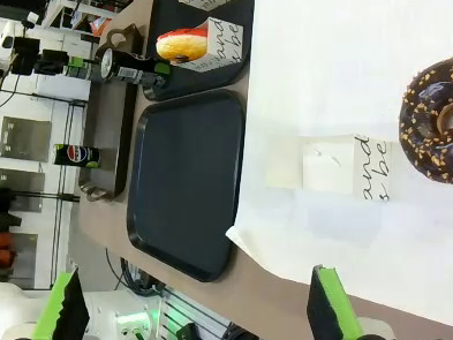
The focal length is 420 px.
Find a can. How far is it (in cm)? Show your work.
Position in the image: (74, 156)
Opposite edges: (56, 153), (99, 158)
Span in pixels = sqrt((99 - 56)^2 + (158 - 153)^2) = 43 px
True span: about 10.8 cm
Distance = focal length * true span / span in pixels = 420 * 10.8 / 43 = 105.5 cm
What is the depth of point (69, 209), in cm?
397.6
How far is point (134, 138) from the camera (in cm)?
84.2
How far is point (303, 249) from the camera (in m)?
0.390
